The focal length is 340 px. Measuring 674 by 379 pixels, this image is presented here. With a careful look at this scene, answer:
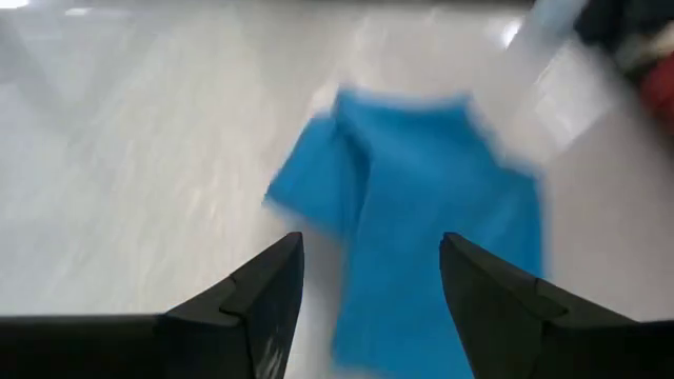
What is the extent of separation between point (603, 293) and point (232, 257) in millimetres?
270

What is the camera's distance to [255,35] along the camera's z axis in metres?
0.347

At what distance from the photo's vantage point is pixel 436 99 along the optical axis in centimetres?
33.7

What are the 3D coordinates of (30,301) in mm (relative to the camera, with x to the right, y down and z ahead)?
(-177, 63, 194)

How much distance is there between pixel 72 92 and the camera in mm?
276

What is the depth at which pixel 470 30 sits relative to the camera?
1.358 ft

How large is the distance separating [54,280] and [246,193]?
0.125 m

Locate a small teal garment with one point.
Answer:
(422,200)

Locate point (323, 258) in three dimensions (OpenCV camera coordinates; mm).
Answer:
(-10, 46, 232)

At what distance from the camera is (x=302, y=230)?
242 mm

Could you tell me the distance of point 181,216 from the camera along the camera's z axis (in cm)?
23.4

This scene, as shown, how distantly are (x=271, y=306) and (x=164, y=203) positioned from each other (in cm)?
19.5

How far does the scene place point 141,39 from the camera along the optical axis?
320 mm

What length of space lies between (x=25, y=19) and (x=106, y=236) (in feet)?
0.809

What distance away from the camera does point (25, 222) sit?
21.6 centimetres

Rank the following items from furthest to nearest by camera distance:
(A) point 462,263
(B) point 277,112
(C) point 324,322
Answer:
(B) point 277,112, (C) point 324,322, (A) point 462,263

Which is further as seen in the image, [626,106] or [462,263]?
[626,106]
